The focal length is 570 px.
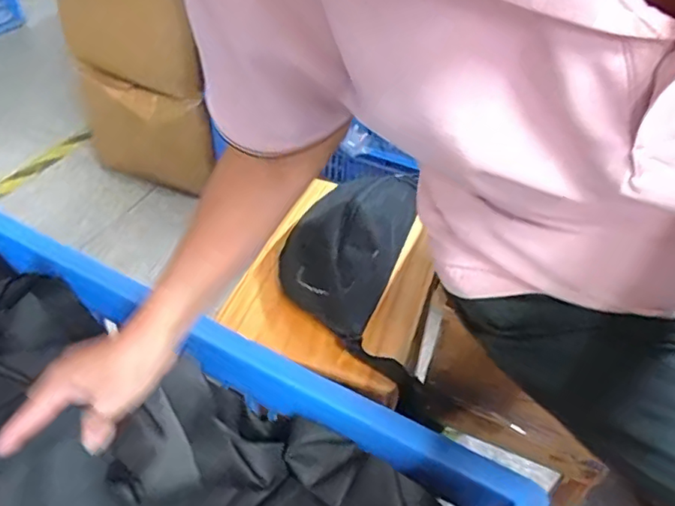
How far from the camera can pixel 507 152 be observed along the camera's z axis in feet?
0.88

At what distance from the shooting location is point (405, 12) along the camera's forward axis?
231 mm

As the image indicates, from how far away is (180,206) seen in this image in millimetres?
1350

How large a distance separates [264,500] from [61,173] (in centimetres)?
125.0

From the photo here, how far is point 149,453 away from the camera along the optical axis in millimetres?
482

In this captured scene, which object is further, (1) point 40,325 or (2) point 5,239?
(2) point 5,239

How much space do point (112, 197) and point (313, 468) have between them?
1.12 metres

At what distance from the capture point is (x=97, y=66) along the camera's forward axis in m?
1.24

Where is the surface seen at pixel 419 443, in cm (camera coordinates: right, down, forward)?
(7.3, 17.0, 50.6)

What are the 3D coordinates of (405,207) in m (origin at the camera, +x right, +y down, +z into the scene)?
(0.090, -0.060, 0.746)

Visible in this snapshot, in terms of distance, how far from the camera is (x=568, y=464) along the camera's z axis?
0.62 meters

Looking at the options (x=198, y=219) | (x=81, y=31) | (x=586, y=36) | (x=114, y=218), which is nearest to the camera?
(x=586, y=36)

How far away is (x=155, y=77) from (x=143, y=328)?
3.087ft

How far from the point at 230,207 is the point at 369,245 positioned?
265 mm

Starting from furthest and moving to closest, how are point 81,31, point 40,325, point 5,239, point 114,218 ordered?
1. point 114,218
2. point 81,31
3. point 5,239
4. point 40,325

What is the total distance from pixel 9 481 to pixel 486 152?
1.523 feet

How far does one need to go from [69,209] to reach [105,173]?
0.490 feet

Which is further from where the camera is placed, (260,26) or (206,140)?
(206,140)

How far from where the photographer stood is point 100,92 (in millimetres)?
1411

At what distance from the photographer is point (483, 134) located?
26.6cm

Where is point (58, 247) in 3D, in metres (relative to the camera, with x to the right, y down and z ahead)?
(-0.340, -0.007, 0.698)

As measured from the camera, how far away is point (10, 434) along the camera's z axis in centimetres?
46.9

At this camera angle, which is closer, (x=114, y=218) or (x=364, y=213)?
(x=364, y=213)
